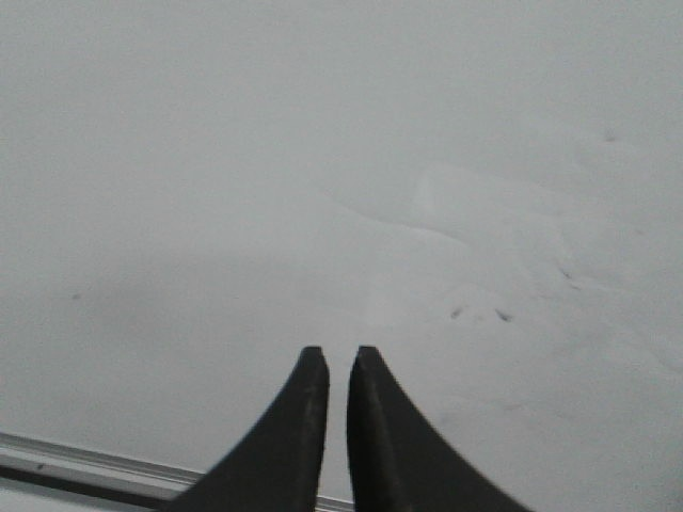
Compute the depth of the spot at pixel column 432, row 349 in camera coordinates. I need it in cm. 21 cm
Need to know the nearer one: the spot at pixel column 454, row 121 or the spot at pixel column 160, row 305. the spot at pixel column 454, row 121
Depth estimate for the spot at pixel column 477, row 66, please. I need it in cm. 17 cm
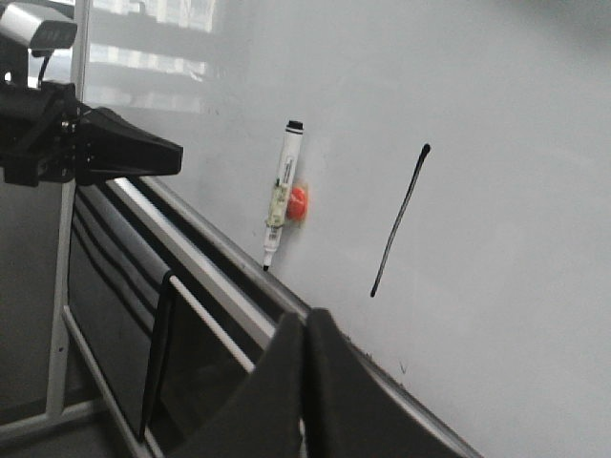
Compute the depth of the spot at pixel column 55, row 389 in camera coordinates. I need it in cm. 115 cm
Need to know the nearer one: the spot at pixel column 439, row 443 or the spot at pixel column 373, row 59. the spot at pixel column 439, row 443
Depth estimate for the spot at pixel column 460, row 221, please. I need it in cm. 30 cm
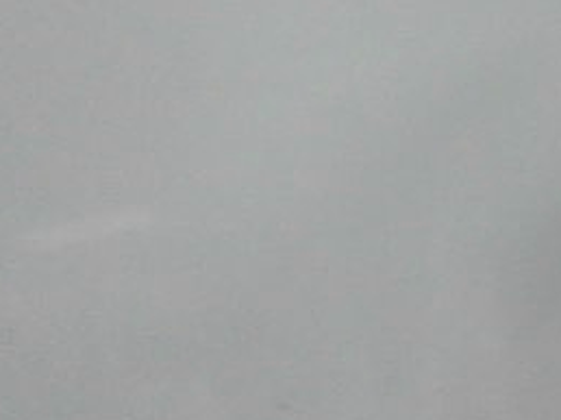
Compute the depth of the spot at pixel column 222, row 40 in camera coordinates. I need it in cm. 22 cm
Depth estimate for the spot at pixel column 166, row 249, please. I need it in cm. 22 cm
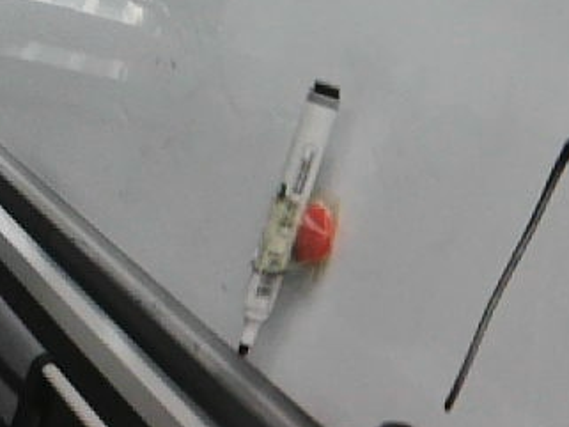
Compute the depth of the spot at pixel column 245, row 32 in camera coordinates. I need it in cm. 47 cm
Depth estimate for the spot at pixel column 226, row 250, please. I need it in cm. 46 cm
